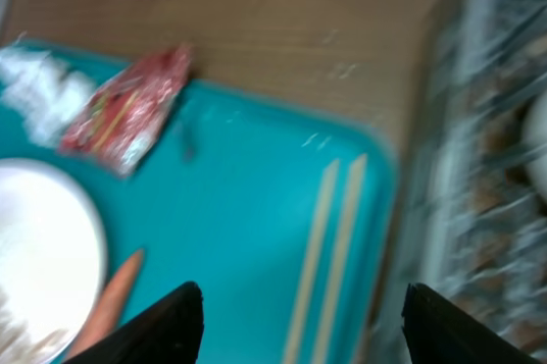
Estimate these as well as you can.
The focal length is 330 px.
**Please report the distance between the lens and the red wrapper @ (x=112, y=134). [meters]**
0.297

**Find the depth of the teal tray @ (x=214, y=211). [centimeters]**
30.3

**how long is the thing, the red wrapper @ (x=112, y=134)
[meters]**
0.125

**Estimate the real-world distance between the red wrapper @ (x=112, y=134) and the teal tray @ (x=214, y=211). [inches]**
4.5

